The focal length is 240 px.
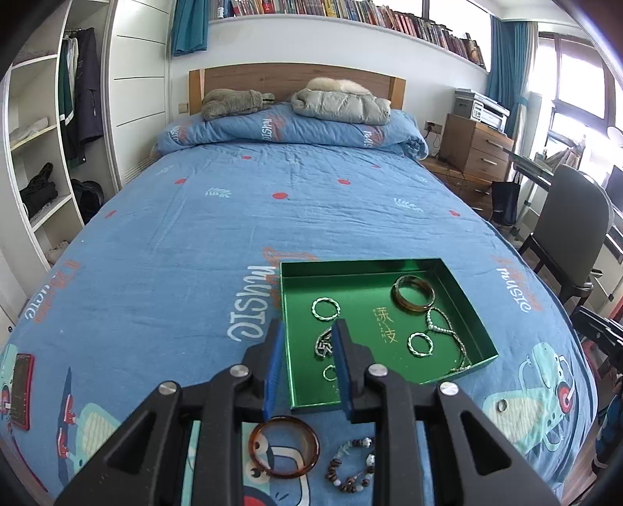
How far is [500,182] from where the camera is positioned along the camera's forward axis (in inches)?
51.67

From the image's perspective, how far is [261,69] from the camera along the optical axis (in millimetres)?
1234

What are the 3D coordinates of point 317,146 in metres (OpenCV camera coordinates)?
(0.048, -0.607, 1.151)

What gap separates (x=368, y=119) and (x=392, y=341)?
4.003 feet

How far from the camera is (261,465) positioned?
0.17 m

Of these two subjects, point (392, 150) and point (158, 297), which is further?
point (392, 150)

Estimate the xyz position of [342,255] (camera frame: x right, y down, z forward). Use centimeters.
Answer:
(6.5, -1.4, 45.2)

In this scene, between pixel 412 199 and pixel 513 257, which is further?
pixel 412 199

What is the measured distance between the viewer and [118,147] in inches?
36.57

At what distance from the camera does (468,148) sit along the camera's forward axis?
132.9cm

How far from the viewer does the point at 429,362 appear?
0.921ft

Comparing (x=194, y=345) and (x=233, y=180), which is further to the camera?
(x=233, y=180)

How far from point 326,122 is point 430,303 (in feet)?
3.69

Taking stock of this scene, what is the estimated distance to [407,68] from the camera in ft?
4.11

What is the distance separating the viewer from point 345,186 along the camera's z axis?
0.74 m

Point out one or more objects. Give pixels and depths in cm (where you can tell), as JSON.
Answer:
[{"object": "amber bangle", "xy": [284, 447]}, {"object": "silver ring", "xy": [502, 406]}, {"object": "dresser", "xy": [475, 148], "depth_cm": 129.3}, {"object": "green tray", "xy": [473, 311], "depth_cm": 31.4}, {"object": "beaded bracelet", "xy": [352, 465]}, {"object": "wardrobe", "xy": [43, 164]}]

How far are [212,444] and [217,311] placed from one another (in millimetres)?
306

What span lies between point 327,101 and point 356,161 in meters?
0.41
